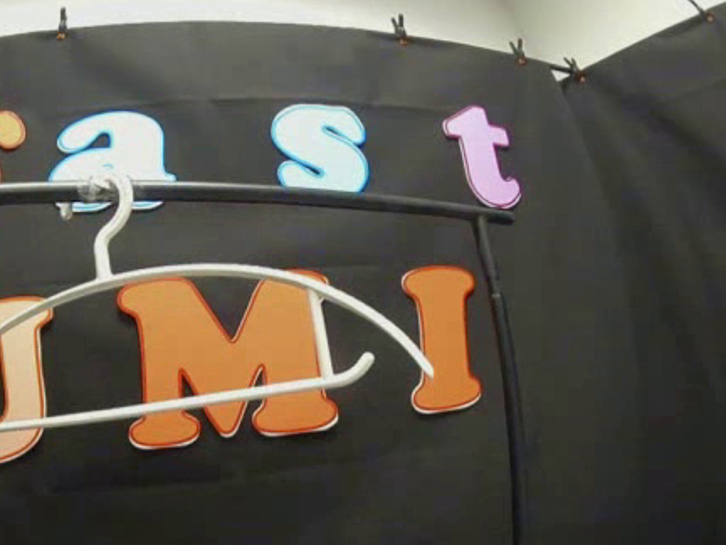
What's the z-distance of the black rail located at (x=17, y=197) from the camera? I need it in mm.
Answer:
338 millimetres.
Point (x=345, y=58) nearer to the lens than point (x=308, y=535)? Write 1 for yes and 0 for no.
Answer:
0
What depth would a depth sensor at the camera report for point (x=394, y=273)? I need it in mm.
Answer:
1034 millimetres.
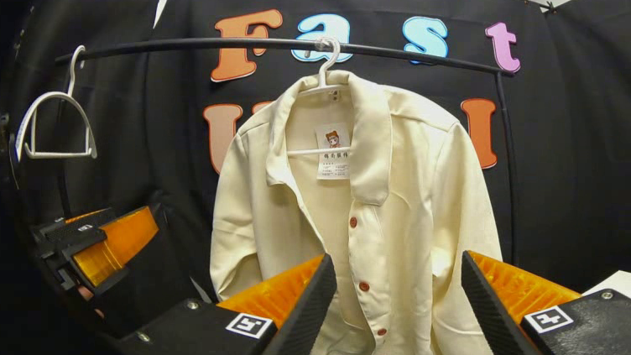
What's the z-distance of the cream button-up jacket located at (x=390, y=205) from the camera? I need it in mm.
Answer:
339 millimetres.
The black rail located at (x=256, y=43) nearer to the lens than point (x=560, y=211)? Write 1 for yes and 0 for no.
Answer:
1
What depth would a depth sensor at the camera report for point (x=486, y=242)? I need it in mm.
Answer:
301 millimetres.
